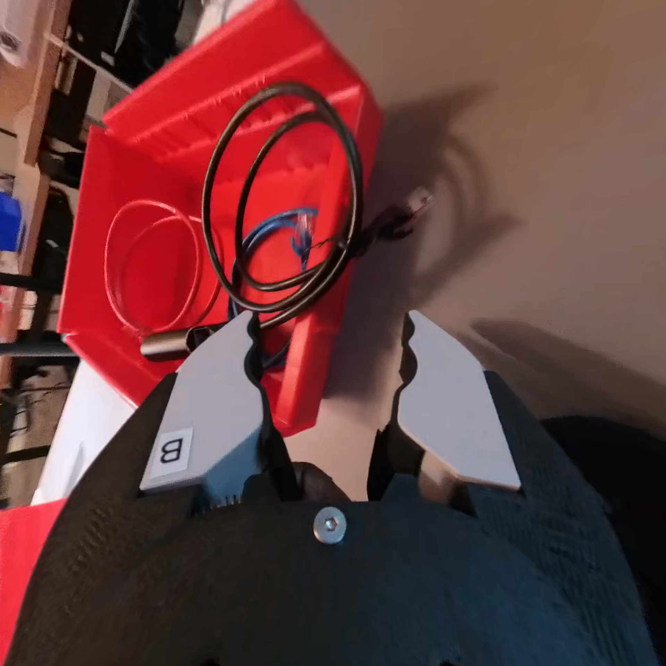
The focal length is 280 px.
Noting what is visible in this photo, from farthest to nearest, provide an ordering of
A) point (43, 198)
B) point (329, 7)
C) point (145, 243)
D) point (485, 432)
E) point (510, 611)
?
1. point (43, 198)
2. point (145, 243)
3. point (329, 7)
4. point (485, 432)
5. point (510, 611)

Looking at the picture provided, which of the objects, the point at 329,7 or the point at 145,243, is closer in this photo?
the point at 329,7

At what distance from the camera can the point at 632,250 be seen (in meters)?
0.12

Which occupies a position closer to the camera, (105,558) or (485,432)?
(105,558)

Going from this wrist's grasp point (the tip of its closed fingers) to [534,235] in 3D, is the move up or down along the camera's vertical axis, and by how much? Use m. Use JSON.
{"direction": "up", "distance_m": 0.041}

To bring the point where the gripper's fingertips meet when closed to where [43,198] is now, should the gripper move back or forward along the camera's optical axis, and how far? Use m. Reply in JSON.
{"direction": "forward", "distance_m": 1.013}

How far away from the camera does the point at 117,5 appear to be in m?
1.06

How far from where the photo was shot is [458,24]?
0.18 metres

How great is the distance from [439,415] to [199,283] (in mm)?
292

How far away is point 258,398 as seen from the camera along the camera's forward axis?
0.08m

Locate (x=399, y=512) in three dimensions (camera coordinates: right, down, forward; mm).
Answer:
(12, 33, 51)

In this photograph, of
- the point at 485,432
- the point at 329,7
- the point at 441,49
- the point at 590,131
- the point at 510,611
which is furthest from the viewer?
the point at 329,7

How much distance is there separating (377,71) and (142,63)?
1.68 m

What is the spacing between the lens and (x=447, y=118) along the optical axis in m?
0.18

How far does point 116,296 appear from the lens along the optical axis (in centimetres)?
29.3

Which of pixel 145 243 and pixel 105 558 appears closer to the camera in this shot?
pixel 105 558

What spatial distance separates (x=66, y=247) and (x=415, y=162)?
178.9 cm

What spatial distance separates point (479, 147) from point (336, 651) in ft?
0.71

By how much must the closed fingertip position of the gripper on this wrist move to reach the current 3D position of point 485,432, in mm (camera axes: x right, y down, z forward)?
(39, 35, -74)

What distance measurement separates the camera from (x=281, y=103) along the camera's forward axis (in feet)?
0.58

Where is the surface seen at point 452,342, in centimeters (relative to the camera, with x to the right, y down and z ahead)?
(4.4, 0.4, 10.2)

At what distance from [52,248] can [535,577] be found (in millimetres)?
1889

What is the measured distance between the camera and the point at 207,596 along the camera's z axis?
4.2cm

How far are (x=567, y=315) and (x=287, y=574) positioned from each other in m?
0.16

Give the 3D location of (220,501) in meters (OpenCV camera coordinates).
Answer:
(-0.026, 0.039, 0.065)

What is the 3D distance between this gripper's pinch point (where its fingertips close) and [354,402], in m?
0.08

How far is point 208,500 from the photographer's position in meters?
0.06
